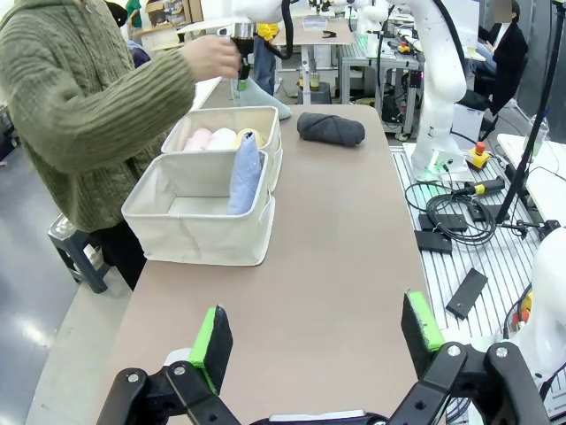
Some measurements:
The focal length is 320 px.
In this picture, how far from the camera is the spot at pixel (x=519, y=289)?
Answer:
0.682 m
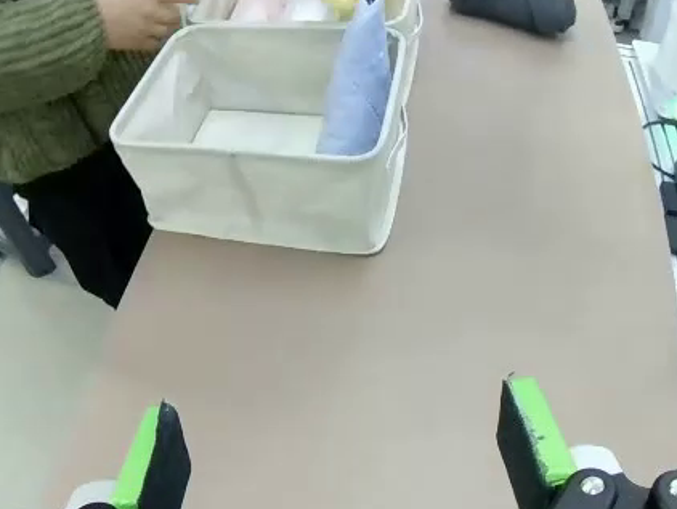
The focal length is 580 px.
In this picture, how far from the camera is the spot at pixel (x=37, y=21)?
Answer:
0.463 m
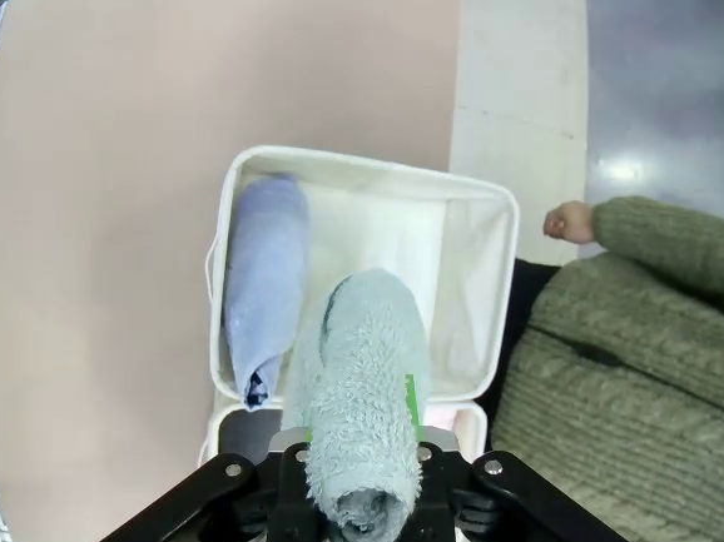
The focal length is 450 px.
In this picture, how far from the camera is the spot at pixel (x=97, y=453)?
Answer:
0.471 m
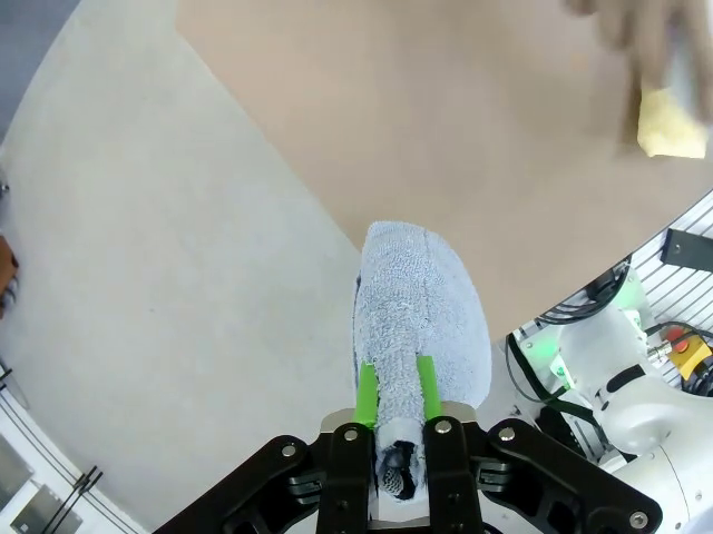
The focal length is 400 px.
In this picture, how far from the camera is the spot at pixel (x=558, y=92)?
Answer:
0.373 m
